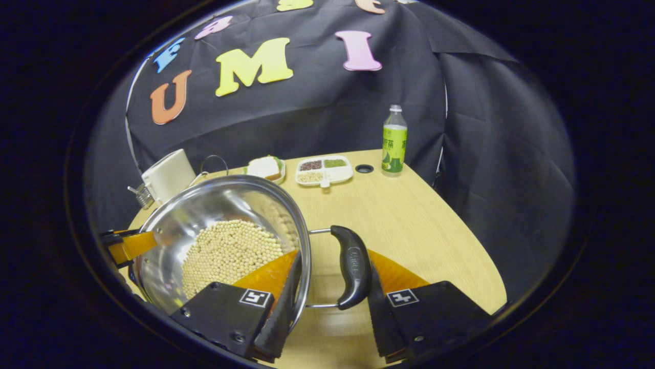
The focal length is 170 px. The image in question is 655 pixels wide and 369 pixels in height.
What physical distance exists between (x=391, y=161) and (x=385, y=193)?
4.08 inches

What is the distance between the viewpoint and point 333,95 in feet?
1.881

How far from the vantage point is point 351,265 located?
0.334ft

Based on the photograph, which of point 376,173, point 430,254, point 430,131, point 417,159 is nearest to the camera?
point 430,254

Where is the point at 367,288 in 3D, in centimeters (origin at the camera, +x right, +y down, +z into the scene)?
(2.4, 7.2, 8.5)

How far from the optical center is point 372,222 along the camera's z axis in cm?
29.4

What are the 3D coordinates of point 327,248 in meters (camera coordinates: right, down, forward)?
(-0.003, 0.112, 0.256)

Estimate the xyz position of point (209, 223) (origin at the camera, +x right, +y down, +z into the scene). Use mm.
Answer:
(-201, 66, 217)

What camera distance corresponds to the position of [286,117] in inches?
23.80

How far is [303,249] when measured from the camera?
0.118 m

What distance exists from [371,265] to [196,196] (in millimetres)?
274

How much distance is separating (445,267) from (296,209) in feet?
0.794

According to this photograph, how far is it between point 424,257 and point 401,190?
0.199 meters

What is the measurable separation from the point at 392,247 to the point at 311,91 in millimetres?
658

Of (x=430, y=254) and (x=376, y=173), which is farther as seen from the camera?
(x=376, y=173)

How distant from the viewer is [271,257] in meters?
0.181

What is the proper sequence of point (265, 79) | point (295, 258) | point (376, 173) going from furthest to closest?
1. point (265, 79)
2. point (376, 173)
3. point (295, 258)

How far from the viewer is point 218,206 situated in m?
0.221

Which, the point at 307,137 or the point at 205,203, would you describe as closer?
the point at 205,203

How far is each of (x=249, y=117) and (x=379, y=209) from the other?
0.636m

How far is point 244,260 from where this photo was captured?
17.2cm

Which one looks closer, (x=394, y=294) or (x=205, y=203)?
(x=394, y=294)

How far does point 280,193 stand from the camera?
0.171 meters
